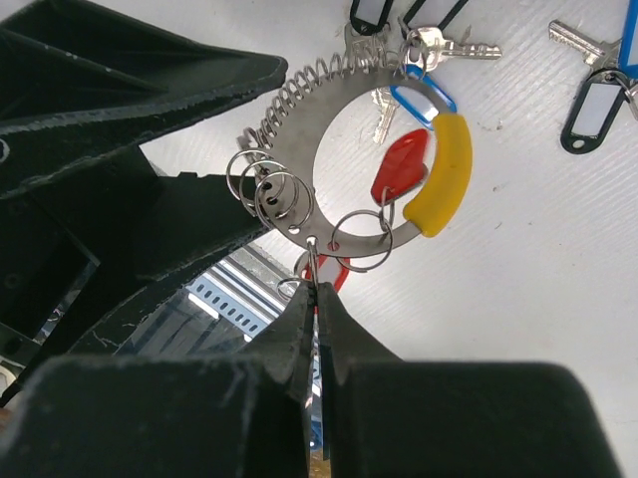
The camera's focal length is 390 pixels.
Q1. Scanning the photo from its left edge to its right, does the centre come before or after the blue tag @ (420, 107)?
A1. Before.

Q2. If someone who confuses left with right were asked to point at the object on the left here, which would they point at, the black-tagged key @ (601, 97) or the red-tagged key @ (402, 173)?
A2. The black-tagged key.

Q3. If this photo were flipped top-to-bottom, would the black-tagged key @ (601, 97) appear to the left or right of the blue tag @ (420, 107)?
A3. Right.

